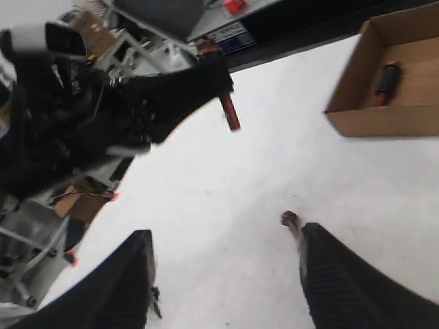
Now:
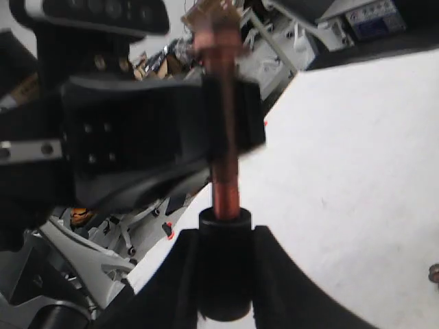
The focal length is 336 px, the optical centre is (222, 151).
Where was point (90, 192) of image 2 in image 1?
moved
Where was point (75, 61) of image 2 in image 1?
moved
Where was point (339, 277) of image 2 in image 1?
[226, 243]
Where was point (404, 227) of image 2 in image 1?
[264, 193]
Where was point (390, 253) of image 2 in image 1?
[257, 214]
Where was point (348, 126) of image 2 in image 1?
[220, 126]
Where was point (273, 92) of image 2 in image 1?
hidden
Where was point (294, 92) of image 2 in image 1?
hidden
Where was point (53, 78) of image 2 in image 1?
moved
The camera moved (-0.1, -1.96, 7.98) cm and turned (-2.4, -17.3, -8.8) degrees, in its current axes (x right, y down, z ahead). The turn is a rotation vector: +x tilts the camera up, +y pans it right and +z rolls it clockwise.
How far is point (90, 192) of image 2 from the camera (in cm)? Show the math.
Match in image 1: it moved, so can't triangulate
Depth by eye: about 14.4 cm
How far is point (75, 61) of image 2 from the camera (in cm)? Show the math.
Match in image 1: it moved, so can't triangulate
Depth by eye: about 16.6 cm
